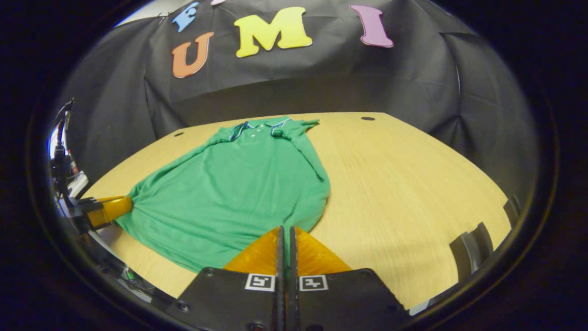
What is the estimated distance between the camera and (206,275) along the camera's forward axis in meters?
0.058

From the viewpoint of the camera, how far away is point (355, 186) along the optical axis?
226mm

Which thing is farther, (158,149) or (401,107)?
(401,107)

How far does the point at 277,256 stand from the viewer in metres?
0.096

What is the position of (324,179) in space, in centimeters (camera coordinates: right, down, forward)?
(4.6, 2.3, 24.1)

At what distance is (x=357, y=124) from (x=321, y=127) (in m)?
0.128

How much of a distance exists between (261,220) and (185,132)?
73.3cm

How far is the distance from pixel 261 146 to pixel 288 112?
1.225ft

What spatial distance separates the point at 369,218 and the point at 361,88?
0.623 meters

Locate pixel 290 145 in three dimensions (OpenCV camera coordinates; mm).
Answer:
(-7, -51, 369)

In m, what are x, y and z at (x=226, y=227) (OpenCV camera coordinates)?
(-0.081, 0.085, 0.172)

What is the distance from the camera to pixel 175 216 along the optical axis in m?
0.183

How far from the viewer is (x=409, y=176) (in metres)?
0.226

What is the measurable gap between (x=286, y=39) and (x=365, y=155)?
636 mm

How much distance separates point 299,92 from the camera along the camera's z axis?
623mm

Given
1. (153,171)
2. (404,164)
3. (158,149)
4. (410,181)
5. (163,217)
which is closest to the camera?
(163,217)

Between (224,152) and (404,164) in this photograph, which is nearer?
(404,164)

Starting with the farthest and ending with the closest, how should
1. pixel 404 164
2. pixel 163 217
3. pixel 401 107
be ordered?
pixel 401 107
pixel 404 164
pixel 163 217

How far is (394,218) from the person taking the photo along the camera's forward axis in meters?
0.162

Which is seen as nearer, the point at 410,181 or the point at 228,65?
the point at 410,181

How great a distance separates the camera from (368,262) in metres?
0.119

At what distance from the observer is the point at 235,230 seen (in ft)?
0.554

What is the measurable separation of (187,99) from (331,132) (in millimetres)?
769
